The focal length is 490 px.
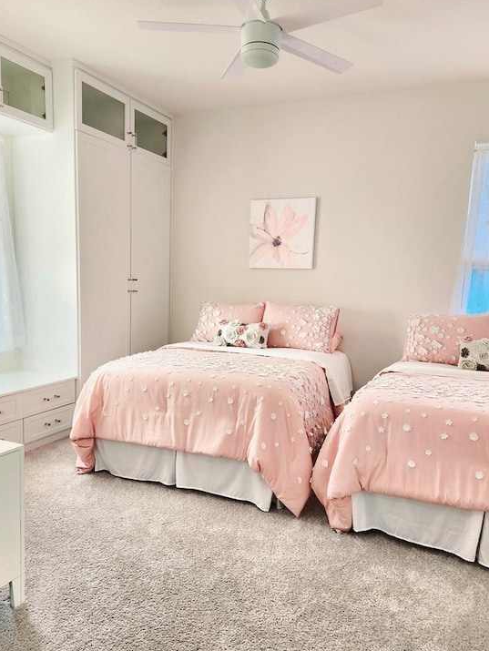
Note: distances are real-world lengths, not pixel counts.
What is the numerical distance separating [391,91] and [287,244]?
1356 millimetres

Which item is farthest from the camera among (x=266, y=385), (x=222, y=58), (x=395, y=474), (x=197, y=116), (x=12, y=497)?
(x=197, y=116)

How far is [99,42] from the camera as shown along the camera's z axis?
3028mm

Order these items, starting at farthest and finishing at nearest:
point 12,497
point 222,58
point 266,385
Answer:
point 222,58 → point 266,385 → point 12,497

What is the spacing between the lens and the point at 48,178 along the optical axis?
3.45 m

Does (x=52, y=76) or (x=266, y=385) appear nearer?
(x=266, y=385)

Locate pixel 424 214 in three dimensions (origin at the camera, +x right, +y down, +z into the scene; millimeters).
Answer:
(1356, -832, 3750)

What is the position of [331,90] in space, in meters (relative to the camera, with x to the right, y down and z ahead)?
(0.66, -1.77, 3.79)

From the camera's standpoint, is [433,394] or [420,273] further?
[420,273]

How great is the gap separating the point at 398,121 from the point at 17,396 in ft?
11.0

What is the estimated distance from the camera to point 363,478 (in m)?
2.16

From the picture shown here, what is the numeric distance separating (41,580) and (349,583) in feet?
3.89

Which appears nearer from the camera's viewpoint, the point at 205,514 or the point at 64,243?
the point at 205,514

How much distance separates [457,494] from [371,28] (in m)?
2.49

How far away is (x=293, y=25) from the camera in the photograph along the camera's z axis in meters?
2.31

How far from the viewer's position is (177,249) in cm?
456

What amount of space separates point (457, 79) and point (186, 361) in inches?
108

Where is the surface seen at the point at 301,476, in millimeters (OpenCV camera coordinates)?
(283, 749, 2380)

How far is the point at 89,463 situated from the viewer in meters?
2.82

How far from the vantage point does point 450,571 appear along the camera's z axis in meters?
1.98

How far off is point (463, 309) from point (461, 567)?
211 centimetres

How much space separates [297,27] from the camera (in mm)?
2322

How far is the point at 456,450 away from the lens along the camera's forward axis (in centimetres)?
201
